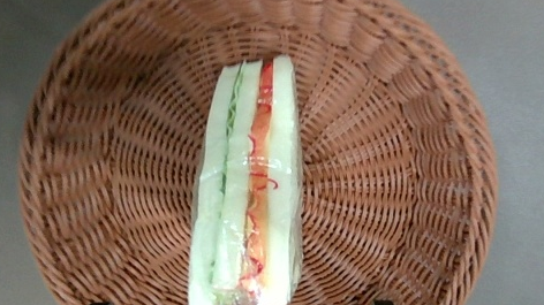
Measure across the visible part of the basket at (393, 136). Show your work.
Real size ≈ 28.7 cm
Edges: (20, 176), (496, 176)
Size in pixels = 496 - 20 = 476 px
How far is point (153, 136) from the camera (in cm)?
30.4
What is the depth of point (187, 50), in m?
0.29
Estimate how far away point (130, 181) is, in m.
0.30
